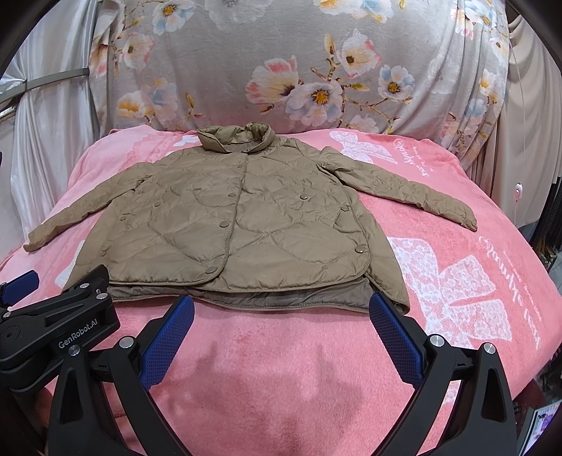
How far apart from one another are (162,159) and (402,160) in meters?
0.800

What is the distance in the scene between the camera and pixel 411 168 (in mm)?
614

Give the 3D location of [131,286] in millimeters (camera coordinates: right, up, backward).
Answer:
(-176, -59, -205)

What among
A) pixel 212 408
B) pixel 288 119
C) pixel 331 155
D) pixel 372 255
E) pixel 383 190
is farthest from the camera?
pixel 288 119

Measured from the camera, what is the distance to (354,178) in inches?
17.91

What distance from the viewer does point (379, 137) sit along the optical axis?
761 millimetres

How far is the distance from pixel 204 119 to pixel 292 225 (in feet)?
2.218

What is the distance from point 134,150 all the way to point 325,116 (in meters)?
0.709

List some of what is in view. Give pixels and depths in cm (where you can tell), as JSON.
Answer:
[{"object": "pink blanket", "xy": [457, 281], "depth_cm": 25.7}, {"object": "grey floral cloth", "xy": [299, 70], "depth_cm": 57.0}, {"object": "switch", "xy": [519, 191]}]

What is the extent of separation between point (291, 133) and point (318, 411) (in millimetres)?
853

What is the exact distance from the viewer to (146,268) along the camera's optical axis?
8.36 inches

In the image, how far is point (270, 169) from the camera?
474 mm

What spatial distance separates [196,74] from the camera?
0.557 meters

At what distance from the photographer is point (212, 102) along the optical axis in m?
0.655

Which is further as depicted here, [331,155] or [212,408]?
[331,155]

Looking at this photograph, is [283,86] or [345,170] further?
[283,86]

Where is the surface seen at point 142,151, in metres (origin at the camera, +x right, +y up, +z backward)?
(-0.472, 0.283, -0.586)

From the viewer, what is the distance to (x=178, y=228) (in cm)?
28.4
